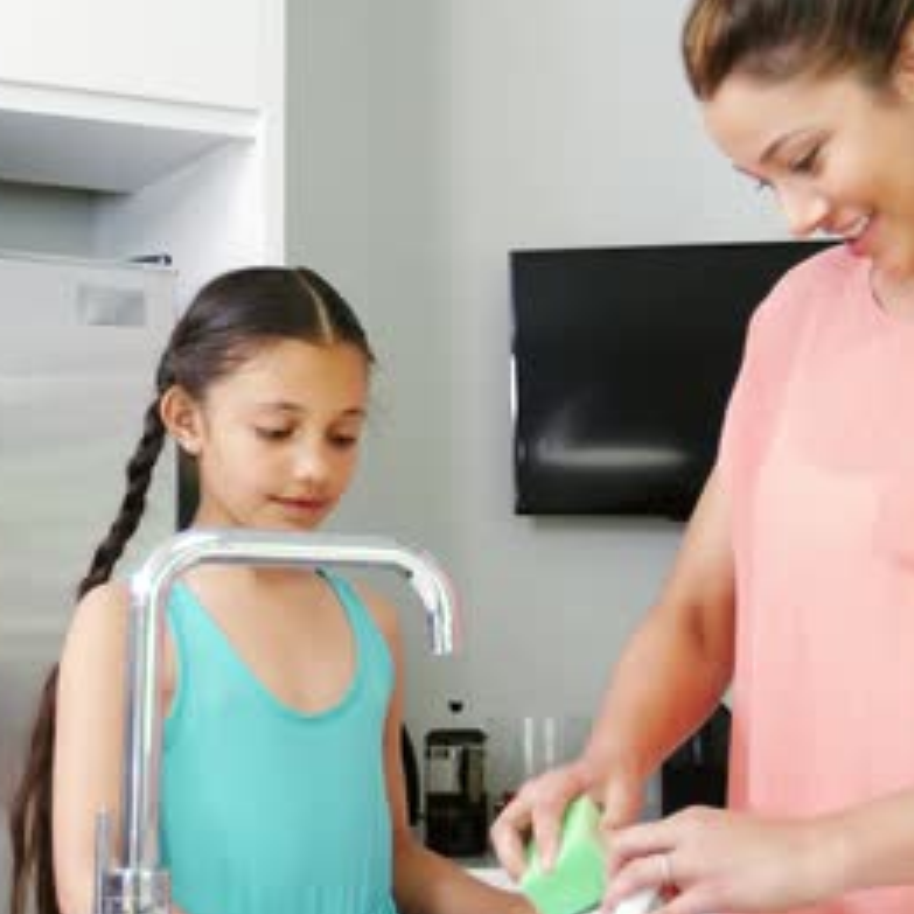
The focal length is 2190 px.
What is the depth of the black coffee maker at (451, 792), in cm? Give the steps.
Edges: (455, 725), (457, 859)
Actual span ≈ 19.6 cm
Span in the image = sqrt((457 - 455)^2 + (859 - 725)^2) = 134 px
Depth = focal length * actual span / span in the image = 2190 * 19.6 / 134 = 320.3 cm
